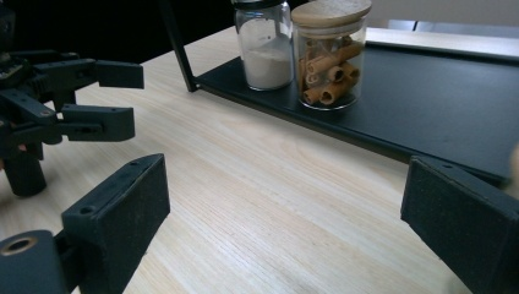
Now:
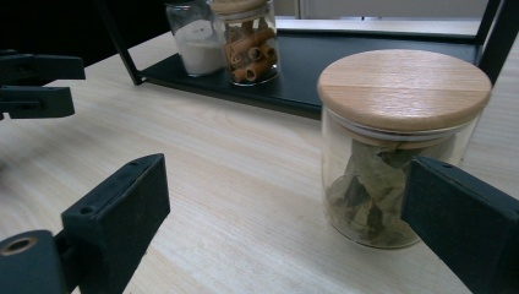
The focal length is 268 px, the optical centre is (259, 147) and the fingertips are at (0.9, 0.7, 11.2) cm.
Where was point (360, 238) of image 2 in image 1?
out of view
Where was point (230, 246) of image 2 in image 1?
out of view
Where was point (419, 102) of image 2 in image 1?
out of view
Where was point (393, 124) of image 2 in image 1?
out of view
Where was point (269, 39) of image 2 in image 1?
[354, 58]
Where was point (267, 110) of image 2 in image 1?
[348, 145]
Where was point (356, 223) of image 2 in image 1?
out of view
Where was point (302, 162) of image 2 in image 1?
[385, 216]
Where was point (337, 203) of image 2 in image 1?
out of view
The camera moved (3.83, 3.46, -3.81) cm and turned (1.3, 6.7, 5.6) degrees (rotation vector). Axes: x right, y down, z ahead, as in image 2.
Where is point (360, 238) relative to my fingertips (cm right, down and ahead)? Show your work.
In image 1: out of view, so can't triangulate
Estimated depth ≈ 14.5 cm
Right of the camera = (x − centre x) × depth / focal length = (360 − 259) × 14.5 / 268 = 5.5 cm
Down from the camera = (y − centre y) × depth / focal length = (238 − 147) × 14.5 / 268 = 4.9 cm
Offset = (right, down, depth) − fingertips = (5.5, 4.9, 14.5) − (0.9, 0.7, 11.2) = (4.6, 4.2, 3.3) cm
Between the fingers? no
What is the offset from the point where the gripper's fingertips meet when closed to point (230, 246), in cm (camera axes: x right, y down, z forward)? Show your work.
In image 1: out of view, so can't triangulate
Estimated depth ≈ 16.3 cm
Right of the camera = (x − centre x) × depth / focal length = (230 − 259) × 16.3 / 268 = -1.8 cm
Down from the camera = (y − centre y) × depth / focal length = (246 − 147) × 16.3 / 268 = 6.0 cm
Offset = (right, down, depth) − fingertips = (-1.8, 6.0, 16.3) − (0.9, 0.7, 11.2) = (-2.7, 5.3, 5.1) cm
Between the fingers? no
